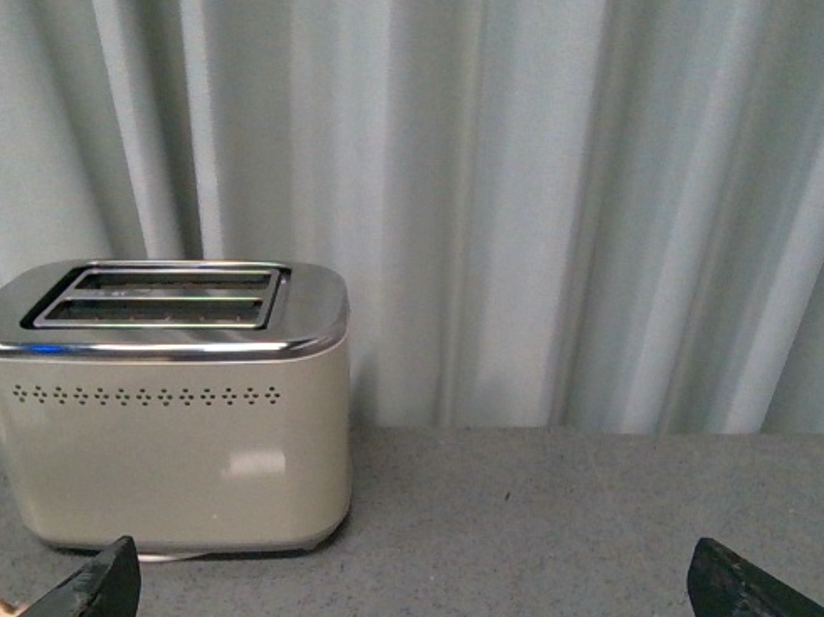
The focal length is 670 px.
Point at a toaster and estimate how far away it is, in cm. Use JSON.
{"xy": [167, 397], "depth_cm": 41.9}
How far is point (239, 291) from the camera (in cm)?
47.3
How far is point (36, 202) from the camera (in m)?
0.550
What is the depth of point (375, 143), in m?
0.543
